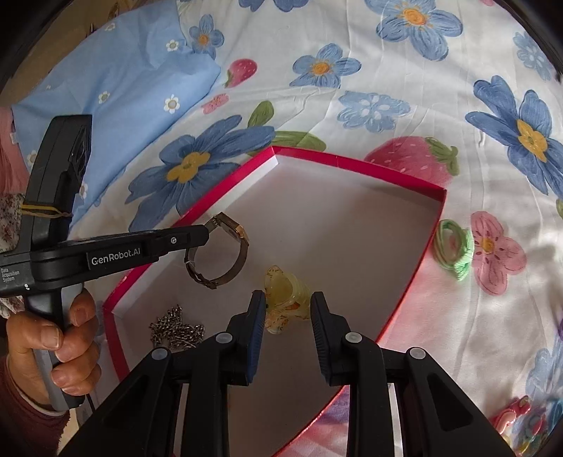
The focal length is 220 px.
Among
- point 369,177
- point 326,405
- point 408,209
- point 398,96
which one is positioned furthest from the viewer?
point 398,96

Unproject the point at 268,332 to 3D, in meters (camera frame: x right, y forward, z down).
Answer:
(-0.012, 0.140, 0.063)

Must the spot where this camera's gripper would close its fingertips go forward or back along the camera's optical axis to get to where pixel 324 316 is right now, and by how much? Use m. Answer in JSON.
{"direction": "back", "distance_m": 0.039}

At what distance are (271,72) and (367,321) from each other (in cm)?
52.1

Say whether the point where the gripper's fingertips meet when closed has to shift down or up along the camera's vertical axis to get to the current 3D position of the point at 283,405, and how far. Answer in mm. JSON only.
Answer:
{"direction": "down", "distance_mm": 65}

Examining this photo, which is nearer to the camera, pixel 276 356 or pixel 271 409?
pixel 271 409

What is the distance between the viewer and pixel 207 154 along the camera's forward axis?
0.32 m

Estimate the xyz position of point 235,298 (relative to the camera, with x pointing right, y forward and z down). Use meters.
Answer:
(-0.040, 0.165, 0.046)

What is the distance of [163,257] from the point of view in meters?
0.21

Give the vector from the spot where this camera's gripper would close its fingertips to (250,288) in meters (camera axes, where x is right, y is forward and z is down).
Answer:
(-0.029, 0.039, 0.001)

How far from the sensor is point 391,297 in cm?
13.0

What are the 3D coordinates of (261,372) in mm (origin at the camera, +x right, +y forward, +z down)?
(-16, 123, 86)

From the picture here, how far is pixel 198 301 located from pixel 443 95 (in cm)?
46.3

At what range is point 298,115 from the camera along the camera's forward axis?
1.022 ft

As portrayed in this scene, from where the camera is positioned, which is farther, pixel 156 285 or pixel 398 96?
pixel 398 96

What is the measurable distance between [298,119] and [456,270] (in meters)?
0.30

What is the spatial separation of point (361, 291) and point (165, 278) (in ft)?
0.61

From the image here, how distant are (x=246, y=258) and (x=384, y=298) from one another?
11.8cm

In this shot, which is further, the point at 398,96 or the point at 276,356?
the point at 398,96

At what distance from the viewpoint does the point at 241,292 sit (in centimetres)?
16.7

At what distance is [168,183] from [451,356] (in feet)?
1.32

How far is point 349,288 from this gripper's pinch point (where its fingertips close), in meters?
0.05

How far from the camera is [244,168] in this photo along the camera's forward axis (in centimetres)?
24.6

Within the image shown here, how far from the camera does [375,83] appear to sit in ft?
0.93

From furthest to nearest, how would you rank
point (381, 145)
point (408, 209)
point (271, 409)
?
point (381, 145)
point (408, 209)
point (271, 409)

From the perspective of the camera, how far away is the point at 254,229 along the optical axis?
0.21 m

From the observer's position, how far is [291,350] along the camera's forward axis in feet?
0.42
